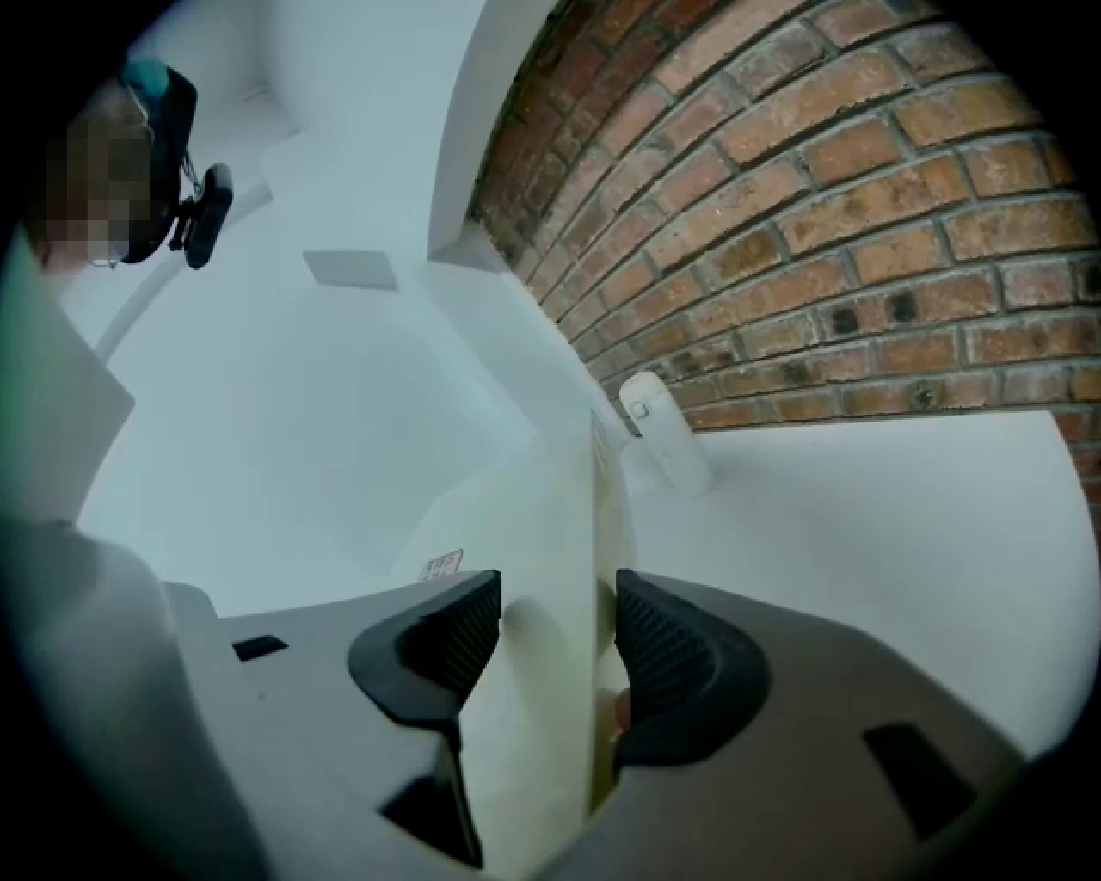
Please work out how wide the roll at pixel (663, 431) is. No need to be exact.
67 mm
Say which is more distant from the camera: the roll at pixel (663, 431) or the board at pixel (541, 534).
The roll
Taking depth into account, what's the distance between the roll at pixel (663, 431) and the board at pixel (541, 534)? No need to be exact.
268 mm
